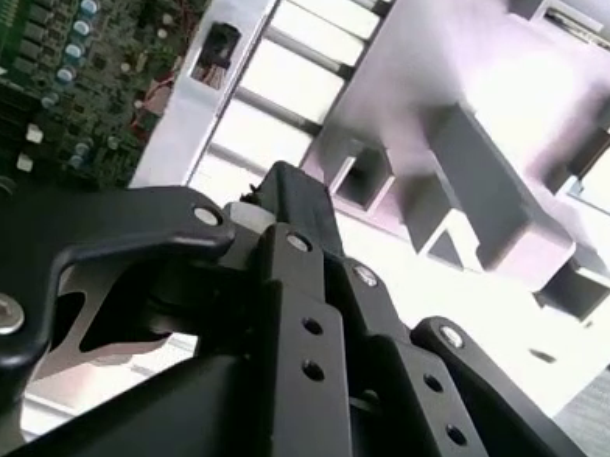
Question: please estimate depth for the point at [27, 84]
Tell me briefly.
Answer: About 334 mm from the camera.

Question: Tell me which of the point at [164, 45] and the point at [240, 22] is more distant from the lens. Tell me briefly.
Answer: Probably the point at [164, 45].

Question: Distance of the point at [529, 384] from the lens? Tell me briefly.
Answer: Roughly 496 mm.

Question: How far does the camera sit from the point at [273, 412]? Tell me briefly.
Answer: About 72 mm.

Question: Quick one: depth of the point at [165, 80]? Tell me briefly.
Answer: Around 332 mm.

Question: Tell me how far into the scene the point at [508, 358] sits, measured from the camera. Tell me briefly.
Answer: Depth: 481 mm.

Question: How far is the point at [273, 412] located from the point at [240, 22]? Tell me briefly.
Answer: ~137 mm

